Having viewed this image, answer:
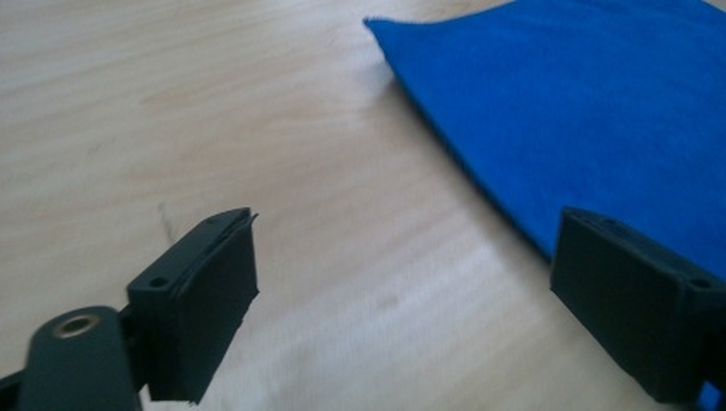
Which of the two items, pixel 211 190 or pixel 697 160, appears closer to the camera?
pixel 211 190

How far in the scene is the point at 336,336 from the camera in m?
0.15

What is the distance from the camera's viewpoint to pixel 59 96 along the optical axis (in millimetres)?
220

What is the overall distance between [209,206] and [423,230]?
4.20 inches

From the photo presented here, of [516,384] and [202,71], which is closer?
[516,384]

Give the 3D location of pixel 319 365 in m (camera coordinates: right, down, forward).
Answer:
(-0.018, 0.063, 0.147)

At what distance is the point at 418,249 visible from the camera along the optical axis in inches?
6.97

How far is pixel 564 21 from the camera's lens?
0.29 metres

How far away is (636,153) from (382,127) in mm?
148

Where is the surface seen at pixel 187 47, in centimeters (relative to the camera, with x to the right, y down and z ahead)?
(-12.0, -10.8, 25.2)

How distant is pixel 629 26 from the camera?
0.29 metres

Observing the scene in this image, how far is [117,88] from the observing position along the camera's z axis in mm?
227

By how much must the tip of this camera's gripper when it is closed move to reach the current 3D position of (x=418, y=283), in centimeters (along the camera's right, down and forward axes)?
(1.5, 2.8, 5.4)

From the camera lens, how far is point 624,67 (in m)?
0.26

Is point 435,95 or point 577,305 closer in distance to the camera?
point 577,305

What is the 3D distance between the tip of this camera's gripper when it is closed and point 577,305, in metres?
0.05

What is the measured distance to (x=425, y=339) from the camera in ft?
0.51

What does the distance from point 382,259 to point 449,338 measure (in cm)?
4.5

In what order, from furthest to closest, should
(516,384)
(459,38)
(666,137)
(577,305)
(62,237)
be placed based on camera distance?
(459,38), (666,137), (62,237), (516,384), (577,305)

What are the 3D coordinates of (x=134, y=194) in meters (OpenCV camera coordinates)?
(-0.115, -0.006, 0.186)

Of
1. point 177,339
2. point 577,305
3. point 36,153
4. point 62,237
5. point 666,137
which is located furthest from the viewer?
point 666,137

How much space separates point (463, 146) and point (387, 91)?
6.3 centimetres

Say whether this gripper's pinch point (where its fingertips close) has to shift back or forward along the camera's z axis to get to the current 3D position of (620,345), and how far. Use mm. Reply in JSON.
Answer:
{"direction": "back", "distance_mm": 37}

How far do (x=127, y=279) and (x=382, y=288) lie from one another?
0.11m

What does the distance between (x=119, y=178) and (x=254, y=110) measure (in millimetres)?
81

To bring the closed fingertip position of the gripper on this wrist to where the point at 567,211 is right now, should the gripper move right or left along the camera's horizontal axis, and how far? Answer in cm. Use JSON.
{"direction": "right", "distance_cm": 4.1}

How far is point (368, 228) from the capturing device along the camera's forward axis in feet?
0.60
